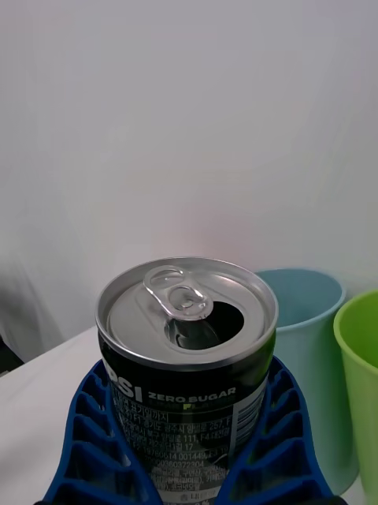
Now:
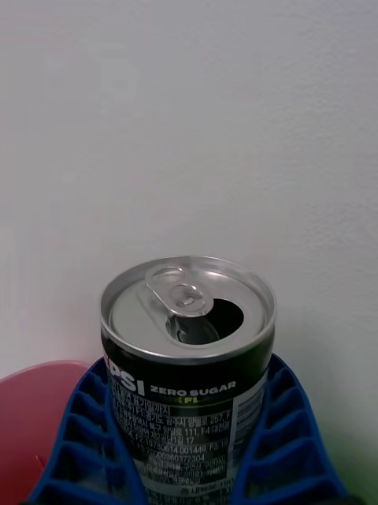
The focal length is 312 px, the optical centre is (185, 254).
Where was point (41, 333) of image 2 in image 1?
[182, 250]
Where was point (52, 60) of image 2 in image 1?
[219, 93]
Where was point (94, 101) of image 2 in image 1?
[238, 111]
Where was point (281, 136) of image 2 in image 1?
[325, 123]
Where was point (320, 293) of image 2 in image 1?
[344, 199]
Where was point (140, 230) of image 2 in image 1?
[254, 175]
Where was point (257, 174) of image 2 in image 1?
[314, 141]
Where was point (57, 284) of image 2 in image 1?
[199, 214]
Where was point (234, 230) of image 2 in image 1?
[302, 170]
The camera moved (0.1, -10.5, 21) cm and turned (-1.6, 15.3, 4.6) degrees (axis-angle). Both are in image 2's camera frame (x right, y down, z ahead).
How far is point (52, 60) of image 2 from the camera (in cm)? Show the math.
Same point in image 1: (219, 93)
Lens distortion: too large to triangulate
Estimated depth ≈ 19.1 cm
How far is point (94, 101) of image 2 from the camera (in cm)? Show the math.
Same point in image 1: (238, 111)
Lens distortion: small
With the camera's turn undone = (238, 111) rotated by (1.6, -15.3, -4.6) degrees = (142, 100)
Parallax in x = 142 - 94 = 48 px
Pixels from centre = 142 - 185 = -43 px
Depth = (focal length · move right - pixels from centre · move ahead) / parallax = (312 · 0.1 - (-43) · 21) / 48 = (31.2 - (-903)) / 48 = 934.2 / 48 = 19.5 cm
